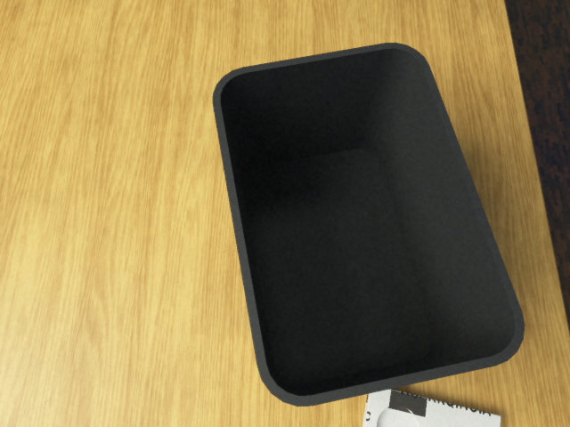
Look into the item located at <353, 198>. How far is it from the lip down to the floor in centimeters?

~11.0cm

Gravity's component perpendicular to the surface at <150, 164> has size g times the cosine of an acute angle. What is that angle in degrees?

~0°

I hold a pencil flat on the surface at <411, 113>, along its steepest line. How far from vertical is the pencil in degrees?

~0°

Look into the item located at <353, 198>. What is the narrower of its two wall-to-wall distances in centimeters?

~10.4cm

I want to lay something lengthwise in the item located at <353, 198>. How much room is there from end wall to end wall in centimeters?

~15.5cm

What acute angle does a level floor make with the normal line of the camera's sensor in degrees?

~71°

